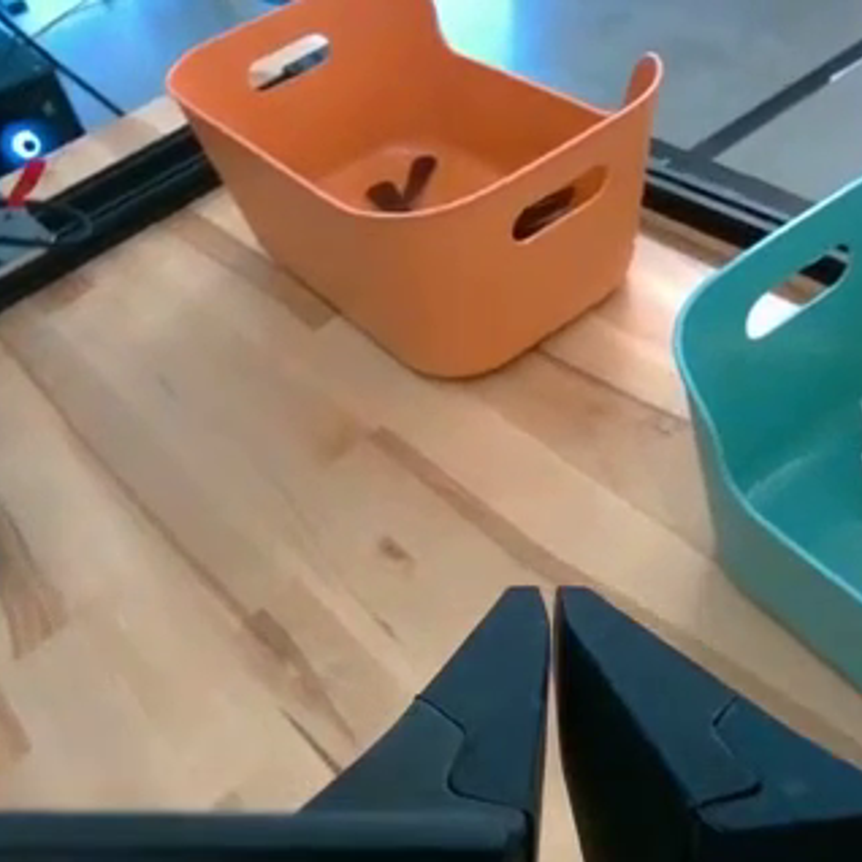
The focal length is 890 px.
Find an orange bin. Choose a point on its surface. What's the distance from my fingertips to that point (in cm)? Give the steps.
Where the fingertips would meet: pixel (566, 631), depth ≈ 10.9 cm
Orange bin: pixel (464, 275), depth ≈ 41.5 cm
Forward = object depth − fingertip depth = 41.5 − 10.9 = 30.6 cm
Right of the fingertips ≈ -1.8 cm
Down from the fingertips ≈ -11.4 cm
Distance = √(forward² + right² + down²) = √(30.6² + (-1.8)² + (-11.4)²) = 32.7 cm
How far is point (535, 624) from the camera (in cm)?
9.3
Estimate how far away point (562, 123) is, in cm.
52.0
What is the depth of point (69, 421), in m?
0.514
